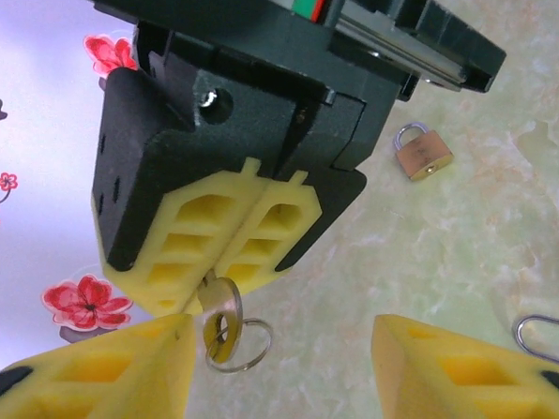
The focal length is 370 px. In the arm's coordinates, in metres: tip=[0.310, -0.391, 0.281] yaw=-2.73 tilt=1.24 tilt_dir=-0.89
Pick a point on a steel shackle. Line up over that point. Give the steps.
Steel shackle: at (545, 330)
Going straight down, the gripper lands at: (282, 308)
Error right in the picture ≈ 0.036 m
Error up in the picture ≈ 0.049 m, after correcting for the viewing angle (in raw pixels, the point is below the landing spot)
Picture right, in the arm's axes = (cos(yaw), sin(yaw)) = (cos(-2.73), sin(-2.73)) = (-0.916, -0.400)
Picture up, in the arm's axes = (-sin(yaw), cos(yaw)) = (0.400, -0.916)
Move = error right * picture right + error up * picture up = 0.036 * (-0.916, -0.400) + 0.049 * (0.400, -0.916) = (-0.013, -0.059) m
Goal = tip + move = (0.310, -0.391) + (-0.013, -0.059) = (0.297, -0.450) m
Length of the move = sqrt((-0.013)^2 + (-0.059)^2) = 0.060 m
Lined up already (within 0.02 m)? 0.060 >= 0.02, so no
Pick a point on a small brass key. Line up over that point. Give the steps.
Small brass key: at (221, 312)
Going straight down, the gripper lands at: (282, 308)
Error right in the picture ≈ -0.010 m
Error up in the picture ≈ -0.002 m
Picture right, in the arm's axes = (cos(yaw), sin(yaw)) = (cos(-2.73), sin(-2.73)) = (-0.916, -0.400)
Picture up, in the arm's axes = (-sin(yaw), cos(yaw)) = (0.400, -0.916)
Move = error right * picture right + error up * picture up = -0.010 * (-0.916, -0.400) + (-0.002) * (0.400, -0.916) = (0.008, 0.006) m
Goal = tip + move = (0.310, -0.391) + (0.008, 0.006) = (0.318, -0.385) m
Length of the move = sqrt(0.008^2 + 0.006^2) = 0.010 m
Lined up already (within 0.02 m)? 0.010 < 0.02, so yes
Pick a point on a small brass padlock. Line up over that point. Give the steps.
Small brass padlock: at (422, 152)
Going straight down, the gripper lands at: (282, 308)
Error right in the picture ≈ -0.006 m, after correcting for the viewing angle (in raw pixels, the point is right of the landing spot)
Error up in the picture ≈ 0.233 m
Picture right, in the arm's axes = (cos(yaw), sin(yaw)) = (cos(-2.73), sin(-2.73)) = (-0.916, -0.400)
Picture up, in the arm's axes = (-sin(yaw), cos(yaw)) = (0.400, -0.916)
Move = error right * picture right + error up * picture up = -0.006 * (-0.916, -0.400) + 0.233 * (0.400, -0.916) = (0.099, -0.211) m
Goal = tip + move = (0.310, -0.391) + (0.099, -0.211) = (0.409, -0.602) m
Length of the move = sqrt(0.099^2 + (-0.211)^2) = 0.233 m
Lined up already (within 0.02 m)? 0.233 >= 0.02, so no
